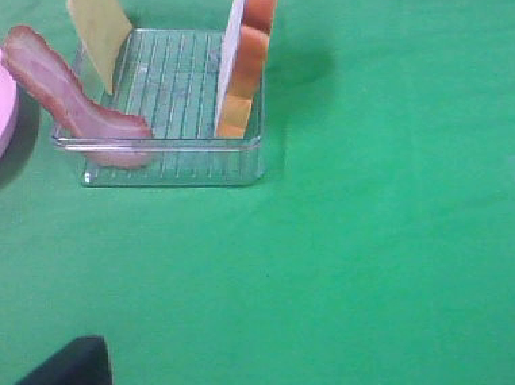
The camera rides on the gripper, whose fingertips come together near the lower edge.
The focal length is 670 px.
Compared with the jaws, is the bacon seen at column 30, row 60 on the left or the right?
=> Left
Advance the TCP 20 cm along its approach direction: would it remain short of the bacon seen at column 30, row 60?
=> Yes
